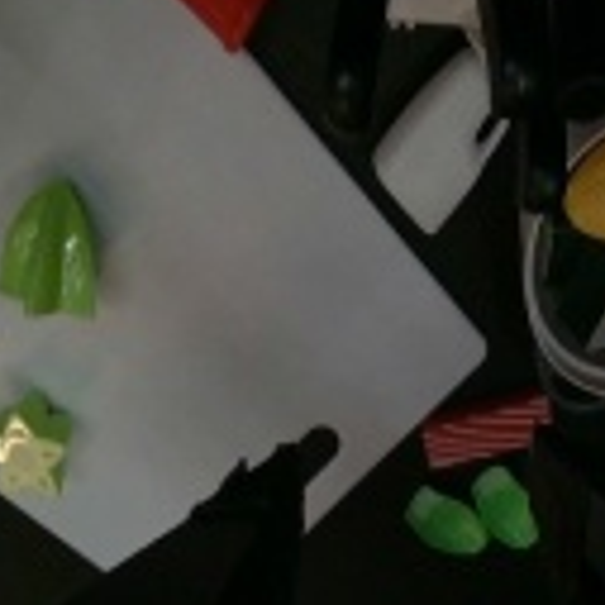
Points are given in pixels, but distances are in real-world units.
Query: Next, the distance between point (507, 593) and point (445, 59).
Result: 290 millimetres
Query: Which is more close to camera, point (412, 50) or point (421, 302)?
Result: point (412, 50)
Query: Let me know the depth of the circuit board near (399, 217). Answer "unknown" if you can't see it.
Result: unknown
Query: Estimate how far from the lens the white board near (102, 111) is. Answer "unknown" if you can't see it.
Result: 368 millimetres
